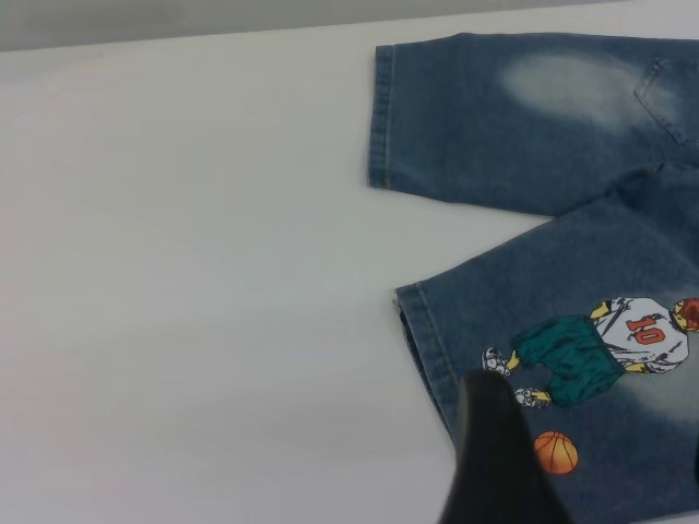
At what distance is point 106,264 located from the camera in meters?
0.535

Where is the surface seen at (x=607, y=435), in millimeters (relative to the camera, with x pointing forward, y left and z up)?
(433, -161, -106)

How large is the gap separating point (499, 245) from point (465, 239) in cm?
2.7

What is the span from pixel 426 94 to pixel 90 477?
1.423ft

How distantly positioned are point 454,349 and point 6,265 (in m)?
0.359

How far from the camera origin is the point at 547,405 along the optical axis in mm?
447

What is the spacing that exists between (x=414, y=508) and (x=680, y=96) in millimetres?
446

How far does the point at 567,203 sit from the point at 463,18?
27.7 centimetres

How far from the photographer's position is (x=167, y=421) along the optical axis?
45.7 cm

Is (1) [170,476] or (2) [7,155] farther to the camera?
(2) [7,155]

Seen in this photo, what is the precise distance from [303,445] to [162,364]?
121mm

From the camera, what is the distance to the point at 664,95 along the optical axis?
0.616 meters

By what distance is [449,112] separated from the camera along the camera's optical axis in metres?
0.618

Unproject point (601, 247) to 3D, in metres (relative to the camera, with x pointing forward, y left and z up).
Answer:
(0.514, -0.187, 0.017)

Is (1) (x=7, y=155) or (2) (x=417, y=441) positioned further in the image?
(1) (x=7, y=155)

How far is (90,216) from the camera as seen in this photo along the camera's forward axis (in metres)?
0.565

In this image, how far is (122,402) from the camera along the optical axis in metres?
0.465

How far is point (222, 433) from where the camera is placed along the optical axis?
0.450 m

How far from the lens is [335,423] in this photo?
17.78 inches

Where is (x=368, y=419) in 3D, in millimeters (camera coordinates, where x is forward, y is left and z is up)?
(452, -8, -102)
